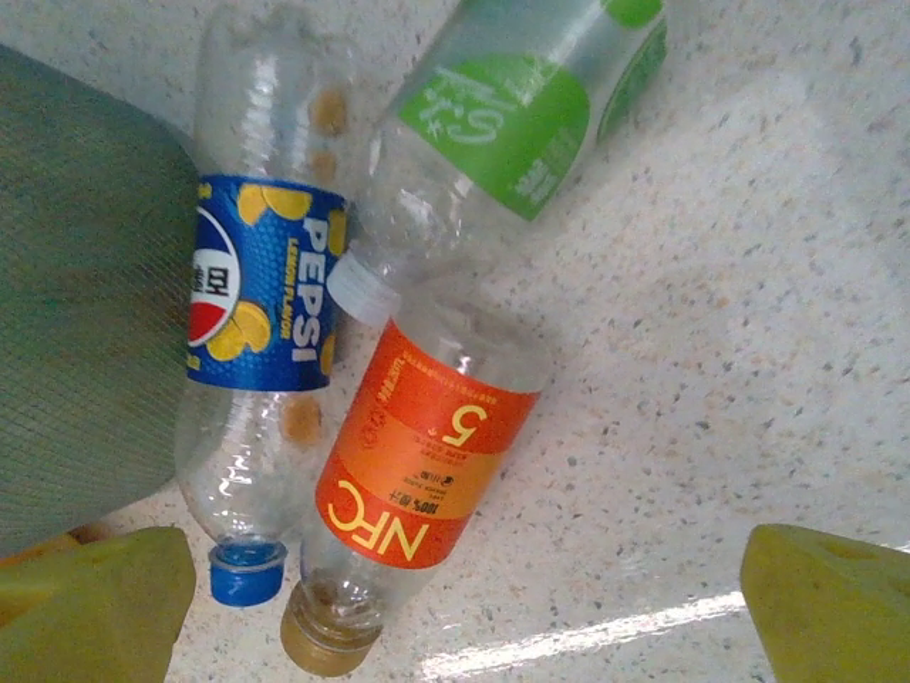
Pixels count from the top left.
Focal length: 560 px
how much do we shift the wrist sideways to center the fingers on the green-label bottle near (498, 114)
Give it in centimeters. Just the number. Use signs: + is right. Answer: 1.0
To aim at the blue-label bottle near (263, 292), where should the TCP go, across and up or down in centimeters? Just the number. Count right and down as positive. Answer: -7.2, -0.1
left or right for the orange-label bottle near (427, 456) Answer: left
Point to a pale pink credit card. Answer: No pale pink credit card in view.
